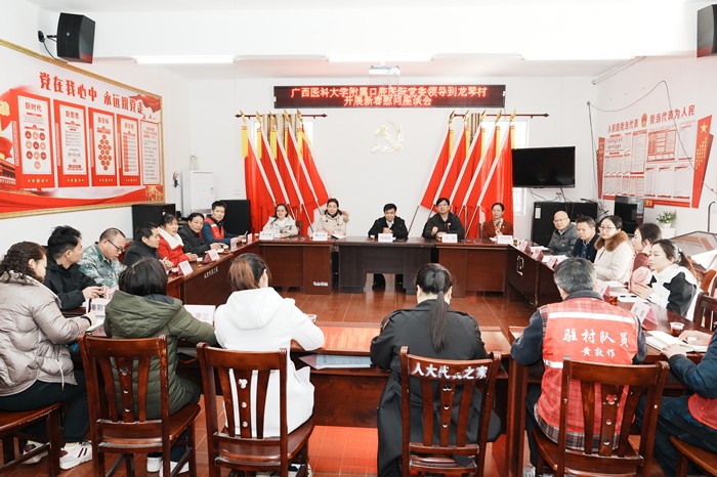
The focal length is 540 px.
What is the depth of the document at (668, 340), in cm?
297.3
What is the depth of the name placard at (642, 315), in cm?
342.1
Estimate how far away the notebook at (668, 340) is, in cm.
297.3
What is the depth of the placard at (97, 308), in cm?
342.0
